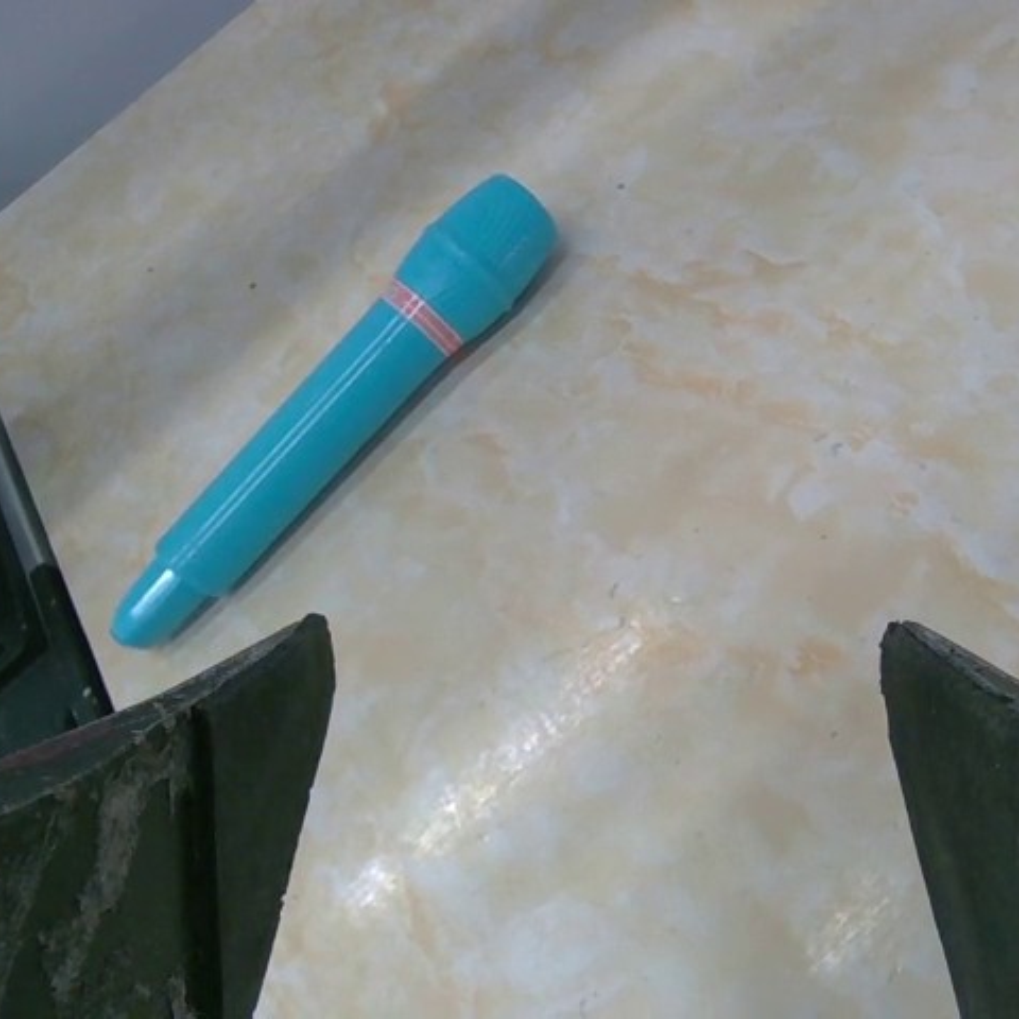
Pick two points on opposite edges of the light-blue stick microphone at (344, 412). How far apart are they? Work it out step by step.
Real size ≈ 23.1 cm
Edge pixels: (143, 646), (532, 195)
Size in pixels = √((532 − 143)² + (646 − 195)²) = 596 px
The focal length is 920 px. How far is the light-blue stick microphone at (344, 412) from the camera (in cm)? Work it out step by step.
Depth = focal length × real size ÷ size in pixels = 920 × 23.1 ÷ 596 = 35.7 cm
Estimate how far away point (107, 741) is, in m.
0.093
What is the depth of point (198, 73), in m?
0.579
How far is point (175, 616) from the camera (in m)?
0.354
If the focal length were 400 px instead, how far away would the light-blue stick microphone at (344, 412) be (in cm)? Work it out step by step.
Depth = focal length × real size ÷ size in pixels = 400 × 23.1 ÷ 596 = 15.5 cm
